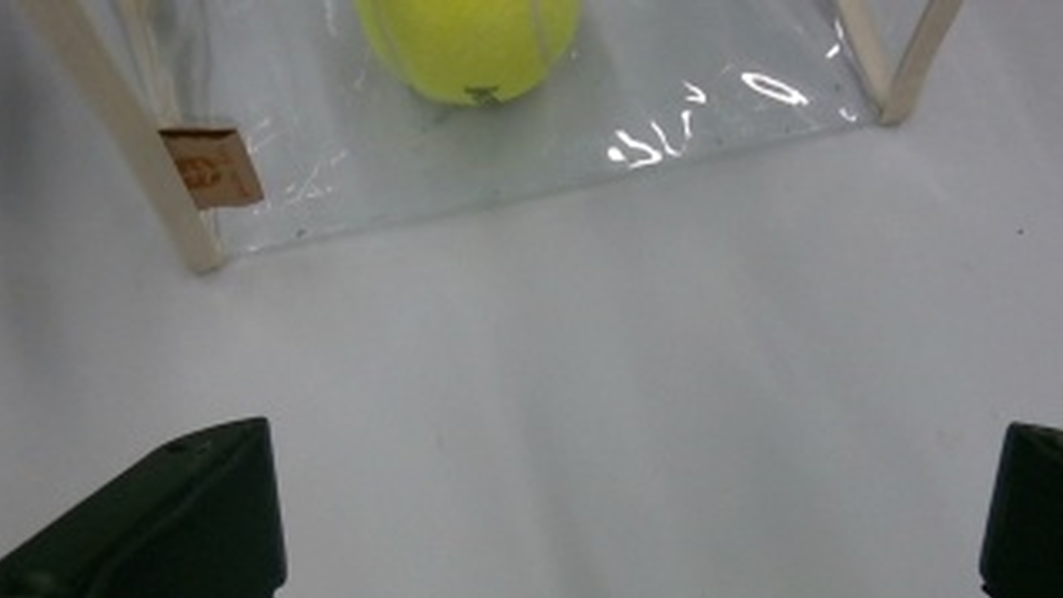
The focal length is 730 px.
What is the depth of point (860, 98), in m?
0.27
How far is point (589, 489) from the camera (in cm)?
22.0
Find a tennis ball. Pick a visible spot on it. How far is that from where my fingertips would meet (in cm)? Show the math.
Where the fingertips would meet: pixel (627, 442), depth ≈ 11.2 cm
Tennis ball: pixel (469, 51), depth ≈ 20.4 cm
Forward = object depth − fingertip depth = 20.4 − 11.2 = 9.2 cm
Right of the fingertips ≈ -3.7 cm
Down from the fingertips ≈ -10.5 cm
Total distance = √(forward² + right² + down²) = √(9.2² + (-3.7)² + (-10.5)²) = 14.4 cm
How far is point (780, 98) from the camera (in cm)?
26.4
